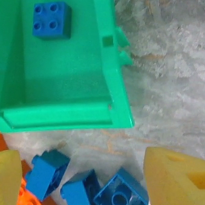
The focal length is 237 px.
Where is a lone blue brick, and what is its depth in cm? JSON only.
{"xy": [51, 20], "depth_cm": 21.7}
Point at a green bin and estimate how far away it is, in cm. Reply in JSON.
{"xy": [61, 115], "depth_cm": 18.5}
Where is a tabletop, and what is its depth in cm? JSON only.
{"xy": [188, 46], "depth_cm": 19.5}
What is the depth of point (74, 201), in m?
0.185
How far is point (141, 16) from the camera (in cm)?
21.2
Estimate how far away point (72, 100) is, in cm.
19.0
